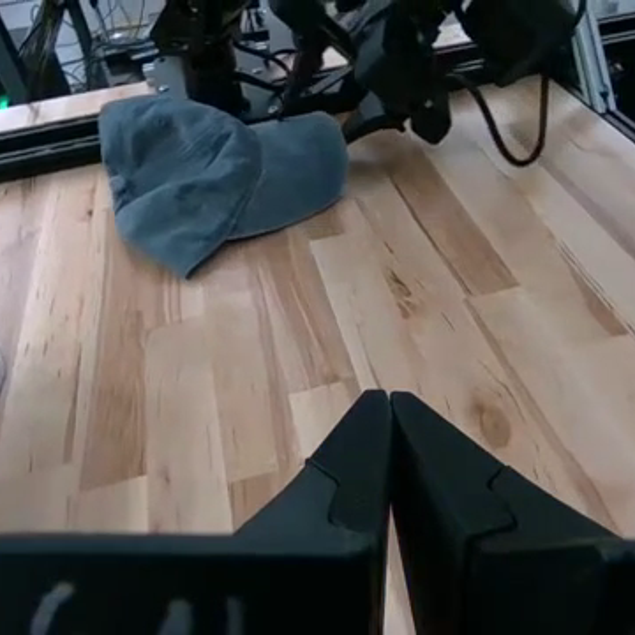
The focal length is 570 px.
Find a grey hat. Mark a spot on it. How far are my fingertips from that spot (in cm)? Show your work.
Where the fingertips would meet: at (397, 422), depth ≈ 11.0 cm
Grey hat: at (221, 179), depth ≈ 45.9 cm
Forward = object depth - fingertip depth = 45.9 - 11.0 = 34.9 cm
Right of the fingertips ≈ -10.9 cm
Down from the fingertips ≈ -13.5 cm
Straight-line distance = sqrt(forward^2 + right^2 + down^2) = sqrt(34.9^2 + (-10.9)^2 + (-13.5)^2) = 39.0 cm
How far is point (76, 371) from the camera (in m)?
0.389
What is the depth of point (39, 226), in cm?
51.8
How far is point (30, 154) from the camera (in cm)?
57.7
